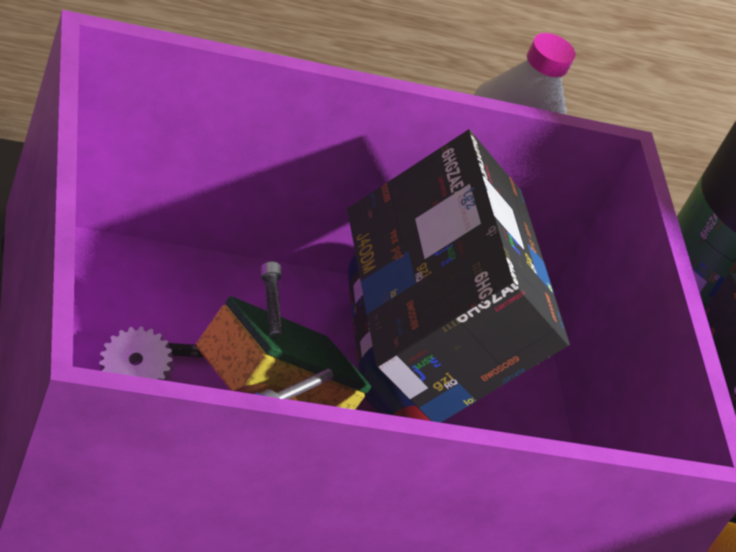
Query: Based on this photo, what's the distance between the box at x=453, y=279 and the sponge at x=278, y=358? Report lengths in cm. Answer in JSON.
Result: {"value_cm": 11.7}
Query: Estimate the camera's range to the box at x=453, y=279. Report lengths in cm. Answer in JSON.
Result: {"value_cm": 112.0}
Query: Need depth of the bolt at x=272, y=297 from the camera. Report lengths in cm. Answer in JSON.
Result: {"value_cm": 116.3}
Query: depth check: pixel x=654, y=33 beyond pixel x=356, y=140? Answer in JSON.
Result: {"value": true}
